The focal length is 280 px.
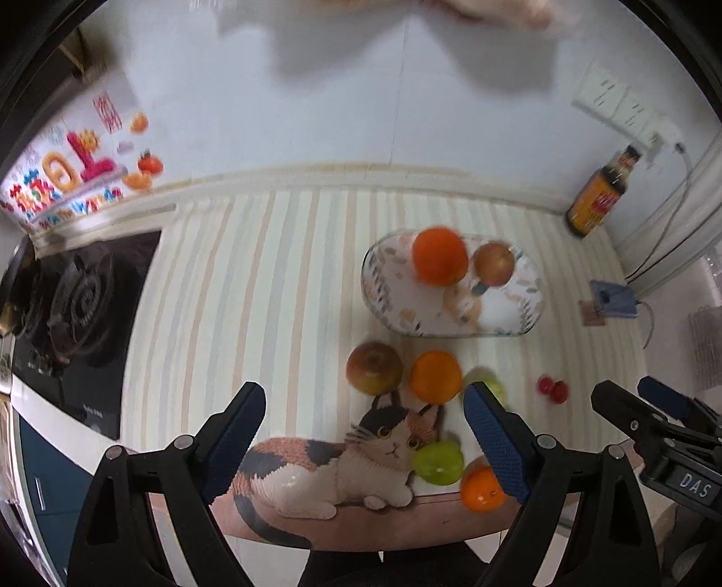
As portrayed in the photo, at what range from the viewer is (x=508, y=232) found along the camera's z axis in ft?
1.42

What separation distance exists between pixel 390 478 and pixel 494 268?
0.987ft

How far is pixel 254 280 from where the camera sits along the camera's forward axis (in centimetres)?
38.6

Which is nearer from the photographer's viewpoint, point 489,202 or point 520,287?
point 520,287

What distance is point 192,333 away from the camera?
0.35 m

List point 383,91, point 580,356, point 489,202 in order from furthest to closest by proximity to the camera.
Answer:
1. point 489,202
2. point 580,356
3. point 383,91

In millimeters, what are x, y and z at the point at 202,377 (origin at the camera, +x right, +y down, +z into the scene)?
(-222, 98, 328)

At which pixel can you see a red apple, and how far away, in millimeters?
[494,264], 336 millimeters

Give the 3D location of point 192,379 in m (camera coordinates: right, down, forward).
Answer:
(-0.240, 0.103, 0.326)

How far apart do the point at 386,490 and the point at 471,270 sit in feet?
1.07

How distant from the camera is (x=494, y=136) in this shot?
33.8 cm

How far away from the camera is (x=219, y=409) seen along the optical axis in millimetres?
314

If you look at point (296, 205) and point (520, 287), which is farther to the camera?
point (296, 205)

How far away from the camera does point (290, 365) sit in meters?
0.34

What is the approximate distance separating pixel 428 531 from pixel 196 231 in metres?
0.59

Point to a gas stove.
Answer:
[86,312]

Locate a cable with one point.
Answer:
(651, 319)

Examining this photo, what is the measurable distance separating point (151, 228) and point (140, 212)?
0.08 meters

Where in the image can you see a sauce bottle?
(600,194)

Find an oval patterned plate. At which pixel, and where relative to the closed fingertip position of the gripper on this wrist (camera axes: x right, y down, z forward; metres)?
(510, 323), offset (0.212, -0.011, 0.225)

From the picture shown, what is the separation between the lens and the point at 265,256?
15.79 inches

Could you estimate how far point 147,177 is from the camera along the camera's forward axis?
37.6 cm
